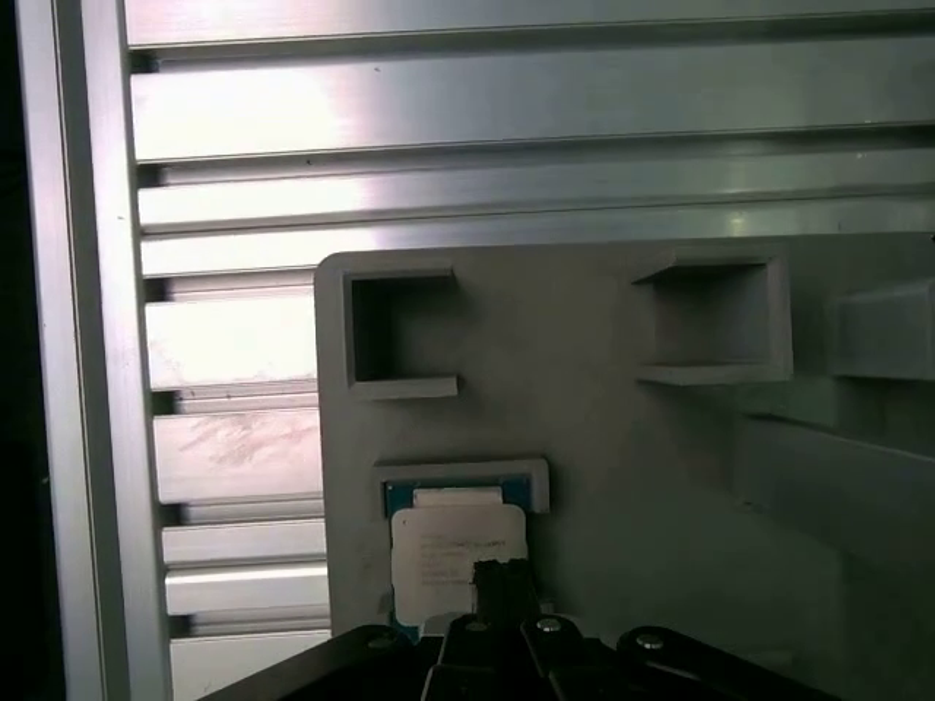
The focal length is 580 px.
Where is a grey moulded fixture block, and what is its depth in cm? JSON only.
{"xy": [716, 324], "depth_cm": 19.1}
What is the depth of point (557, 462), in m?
0.198
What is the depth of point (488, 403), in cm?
19.8
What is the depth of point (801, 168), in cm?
20.5
